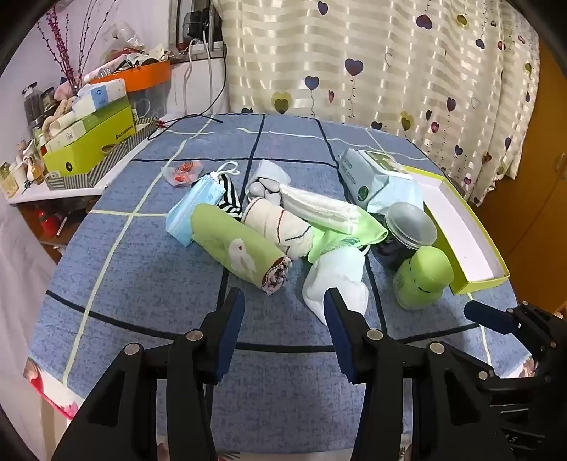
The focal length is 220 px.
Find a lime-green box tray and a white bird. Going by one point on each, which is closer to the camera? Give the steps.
Lime-green box tray: pixel (457, 232), depth ≈ 31.2 cm
White bird: pixel (241, 261), depth ≈ 19.1 cm
Depths: 19.1 < 31.2
Answer: white bird
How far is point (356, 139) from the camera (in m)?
0.53
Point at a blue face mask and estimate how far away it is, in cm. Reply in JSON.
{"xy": [207, 189], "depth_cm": 24.6}
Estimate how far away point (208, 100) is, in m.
0.64
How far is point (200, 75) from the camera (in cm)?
56.4
